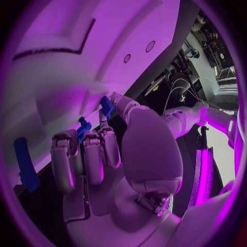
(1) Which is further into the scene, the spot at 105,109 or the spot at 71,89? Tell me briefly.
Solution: The spot at 105,109 is the more distant one.
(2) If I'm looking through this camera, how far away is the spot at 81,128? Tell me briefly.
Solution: Roughly 0.163 m.
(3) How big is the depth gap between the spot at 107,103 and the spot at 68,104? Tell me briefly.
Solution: Just about 0.046 m.
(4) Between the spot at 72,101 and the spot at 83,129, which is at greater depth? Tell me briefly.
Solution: Farther: the spot at 83,129
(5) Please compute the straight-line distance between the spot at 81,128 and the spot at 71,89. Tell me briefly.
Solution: Roughly 0.118 m in a straight line.
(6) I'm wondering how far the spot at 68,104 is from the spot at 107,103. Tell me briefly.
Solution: roughly 0.065 m
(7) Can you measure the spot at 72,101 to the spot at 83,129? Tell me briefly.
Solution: Straight line: 0.101 m.
